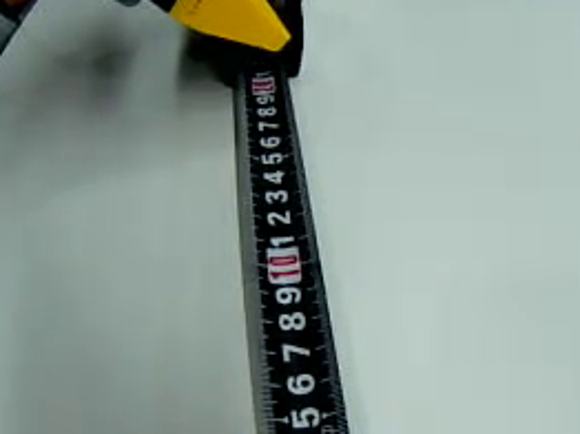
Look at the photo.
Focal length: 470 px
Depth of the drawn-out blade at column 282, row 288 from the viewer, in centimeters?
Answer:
14.0 cm
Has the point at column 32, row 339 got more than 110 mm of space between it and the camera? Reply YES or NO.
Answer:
YES
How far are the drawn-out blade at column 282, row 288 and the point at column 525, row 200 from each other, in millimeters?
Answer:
104 mm
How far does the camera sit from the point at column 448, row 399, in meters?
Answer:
0.127 m
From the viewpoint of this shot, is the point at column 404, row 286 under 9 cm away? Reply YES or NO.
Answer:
NO
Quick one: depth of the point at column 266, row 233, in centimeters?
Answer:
15.2 cm
